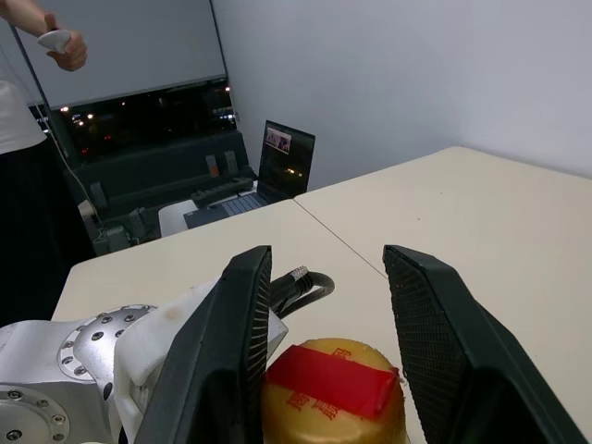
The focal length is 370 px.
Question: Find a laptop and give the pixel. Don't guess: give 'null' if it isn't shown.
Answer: 277,161

